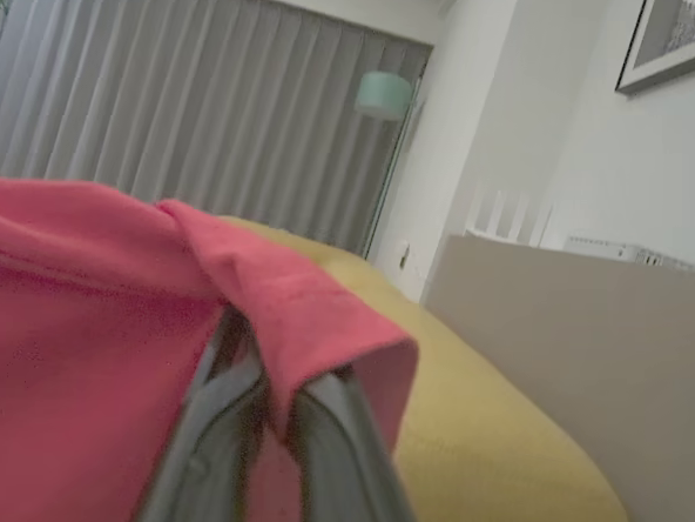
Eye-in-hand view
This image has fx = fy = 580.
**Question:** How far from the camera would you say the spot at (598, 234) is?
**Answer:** 61.1 in

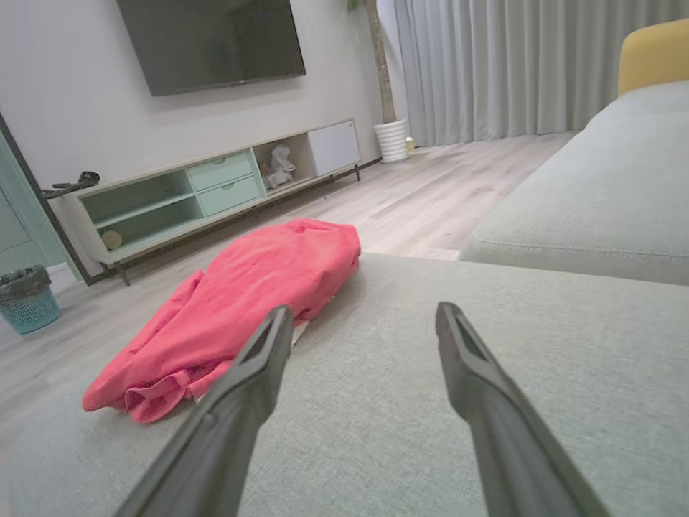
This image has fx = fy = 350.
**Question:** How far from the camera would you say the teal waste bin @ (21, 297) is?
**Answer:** 59.0 in

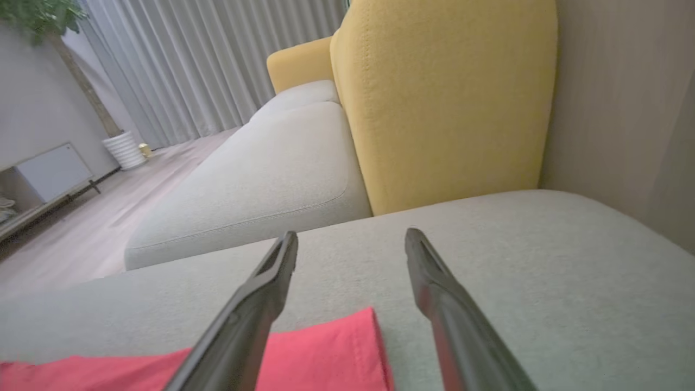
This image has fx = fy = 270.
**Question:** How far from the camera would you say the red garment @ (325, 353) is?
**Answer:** 7.7 in

